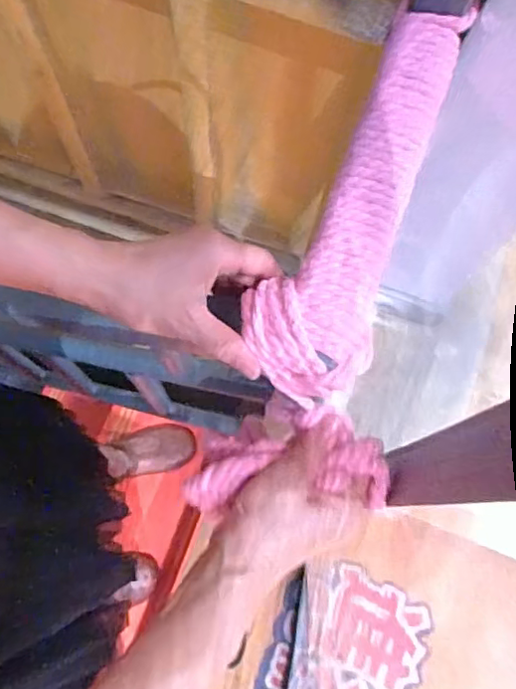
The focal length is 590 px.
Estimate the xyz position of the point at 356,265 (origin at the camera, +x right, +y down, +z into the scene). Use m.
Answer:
(0.064, -0.051, 0.384)

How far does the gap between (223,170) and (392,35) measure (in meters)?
0.47

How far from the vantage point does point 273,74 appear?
0.68 meters

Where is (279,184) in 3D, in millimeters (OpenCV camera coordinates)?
(32, -236, 865)

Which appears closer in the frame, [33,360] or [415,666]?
[415,666]

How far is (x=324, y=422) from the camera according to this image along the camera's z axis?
407mm

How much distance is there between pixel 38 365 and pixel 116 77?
679 millimetres

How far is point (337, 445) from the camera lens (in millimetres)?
405

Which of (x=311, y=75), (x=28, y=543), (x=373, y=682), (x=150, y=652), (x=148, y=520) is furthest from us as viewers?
(x=148, y=520)

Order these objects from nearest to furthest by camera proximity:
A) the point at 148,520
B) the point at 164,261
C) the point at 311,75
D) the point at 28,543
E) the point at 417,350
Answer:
the point at 164,261 → the point at 311,75 → the point at 28,543 → the point at 417,350 → the point at 148,520

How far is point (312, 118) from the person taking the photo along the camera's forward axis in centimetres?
72.8

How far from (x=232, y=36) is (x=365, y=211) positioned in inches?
13.87

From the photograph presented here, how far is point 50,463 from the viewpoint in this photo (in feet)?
2.77

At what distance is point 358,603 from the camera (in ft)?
3.25

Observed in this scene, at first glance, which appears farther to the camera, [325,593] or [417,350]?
[417,350]

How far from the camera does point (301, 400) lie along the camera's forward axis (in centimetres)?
40.8

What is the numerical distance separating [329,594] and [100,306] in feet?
2.57

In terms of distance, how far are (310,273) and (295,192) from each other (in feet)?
1.69

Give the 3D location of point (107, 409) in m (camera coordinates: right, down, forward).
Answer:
(-0.328, 0.141, 1.292)

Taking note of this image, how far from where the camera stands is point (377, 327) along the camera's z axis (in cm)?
113.0

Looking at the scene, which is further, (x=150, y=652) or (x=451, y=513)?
(x=451, y=513)

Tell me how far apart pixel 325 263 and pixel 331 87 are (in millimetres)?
369

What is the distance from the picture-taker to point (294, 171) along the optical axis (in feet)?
2.72
